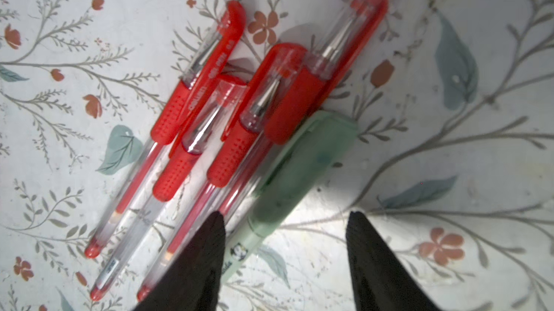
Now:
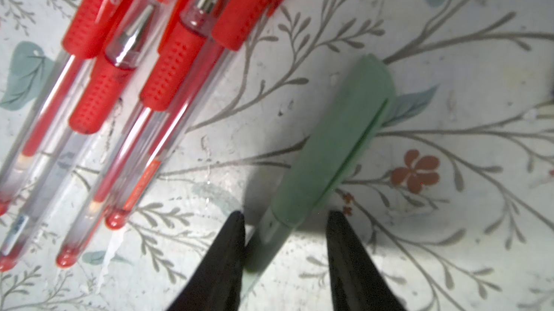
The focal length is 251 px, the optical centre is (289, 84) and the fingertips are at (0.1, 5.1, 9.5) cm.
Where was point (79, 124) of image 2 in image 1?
[160, 194]
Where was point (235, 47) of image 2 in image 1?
[281, 142]
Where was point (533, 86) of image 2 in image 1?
[550, 180]
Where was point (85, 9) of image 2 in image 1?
[169, 111]
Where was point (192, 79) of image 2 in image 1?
[248, 164]
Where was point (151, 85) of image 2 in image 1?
[216, 168]
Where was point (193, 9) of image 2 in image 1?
[249, 113]
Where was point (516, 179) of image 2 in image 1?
[540, 261]
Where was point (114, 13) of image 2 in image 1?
[189, 114]
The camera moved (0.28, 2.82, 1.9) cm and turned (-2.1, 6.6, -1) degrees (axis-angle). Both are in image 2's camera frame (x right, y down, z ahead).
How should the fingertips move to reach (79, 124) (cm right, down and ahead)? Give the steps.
In image 1: (160, 194)
Lens distortion: small, but non-square pixels can throw off triangulation
Estimated depth ~ 8.9 cm
Right of the camera = (x - centre x) * depth / focal length = (79 - 289) * 8.9 / 251 = -7.4 cm
Down from the camera = (y - centre y) * depth / focal length = (124 - 84) * 8.9 / 251 = 1.4 cm
Offset = (right, down, depth) - fingertips = (-7.4, 1.4, 8.9) - (0.1, 5.1, 9.5) = (-7.5, -3.7, -0.6) cm
Between the fingers? no
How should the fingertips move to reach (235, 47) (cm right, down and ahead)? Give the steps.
In image 1: (281, 142)
Lens distortion: small, but non-square pixels can throw off triangulation
Estimated depth ~ 7.9 cm
Right of the camera = (x - centre x) * depth / focal length = (235 - 289) * 7.9 / 251 = -1.7 cm
Down from the camera = (y - centre y) * depth / focal length = (47 - 84) * 7.9 / 251 = -1.2 cm
Offset = (right, down, depth) - fingertips = (-1.7, -1.2, 7.9) - (0.1, 5.1, 9.5) = (-1.8, -6.3, -1.6) cm
Between the fingers? no
